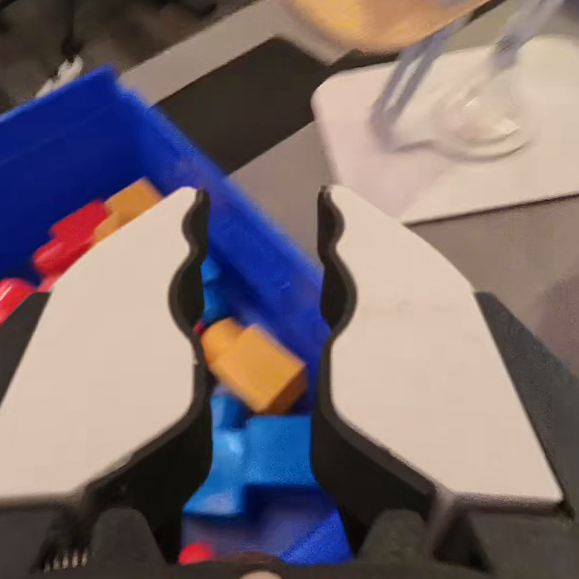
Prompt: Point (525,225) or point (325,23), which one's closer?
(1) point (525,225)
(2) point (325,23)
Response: 2

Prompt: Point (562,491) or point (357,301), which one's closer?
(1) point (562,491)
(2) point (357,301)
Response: 1

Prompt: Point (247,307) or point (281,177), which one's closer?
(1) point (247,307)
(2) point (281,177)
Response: 1

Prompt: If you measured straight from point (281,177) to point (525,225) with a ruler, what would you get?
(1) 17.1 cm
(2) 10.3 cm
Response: 1

